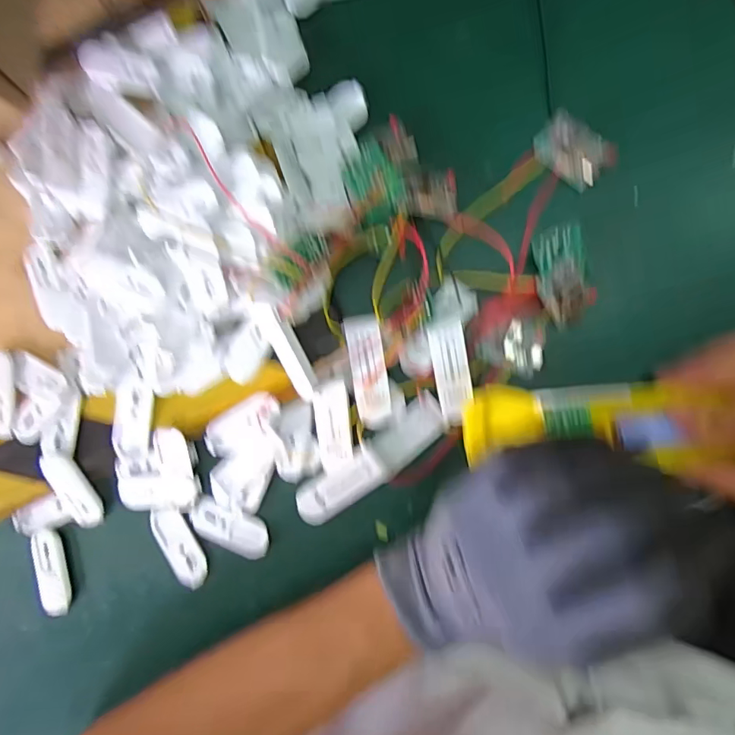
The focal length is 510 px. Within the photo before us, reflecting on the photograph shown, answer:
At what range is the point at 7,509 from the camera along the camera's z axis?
1.034 ft

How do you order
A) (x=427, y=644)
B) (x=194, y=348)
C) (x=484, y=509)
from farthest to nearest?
(x=194, y=348) > (x=427, y=644) > (x=484, y=509)

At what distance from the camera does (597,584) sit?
17.7cm

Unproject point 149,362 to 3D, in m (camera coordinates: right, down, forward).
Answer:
(-0.125, -0.003, 0.292)

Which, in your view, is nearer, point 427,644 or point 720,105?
point 427,644

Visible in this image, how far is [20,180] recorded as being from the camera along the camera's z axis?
294 mm

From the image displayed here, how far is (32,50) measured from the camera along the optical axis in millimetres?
213

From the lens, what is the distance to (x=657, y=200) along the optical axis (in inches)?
11.62

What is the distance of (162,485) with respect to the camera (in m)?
0.308

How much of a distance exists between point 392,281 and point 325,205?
60 mm

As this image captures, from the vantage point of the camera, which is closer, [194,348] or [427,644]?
[427,644]

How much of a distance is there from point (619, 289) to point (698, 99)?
0.385 ft

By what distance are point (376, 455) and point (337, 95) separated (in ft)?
0.696

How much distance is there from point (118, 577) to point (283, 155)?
277 mm

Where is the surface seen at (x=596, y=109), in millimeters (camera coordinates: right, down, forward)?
(133, -150, 296)

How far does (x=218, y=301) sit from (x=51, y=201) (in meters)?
0.120

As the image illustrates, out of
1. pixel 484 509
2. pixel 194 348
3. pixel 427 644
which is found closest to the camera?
pixel 484 509

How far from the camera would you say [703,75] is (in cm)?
29.3

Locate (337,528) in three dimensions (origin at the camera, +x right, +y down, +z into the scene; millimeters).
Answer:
(-18, 97, 306)

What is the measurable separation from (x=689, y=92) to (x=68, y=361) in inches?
15.42

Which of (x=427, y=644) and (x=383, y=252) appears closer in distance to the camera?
(x=427, y=644)

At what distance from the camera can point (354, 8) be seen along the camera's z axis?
0.990 ft

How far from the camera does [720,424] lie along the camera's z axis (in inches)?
9.89
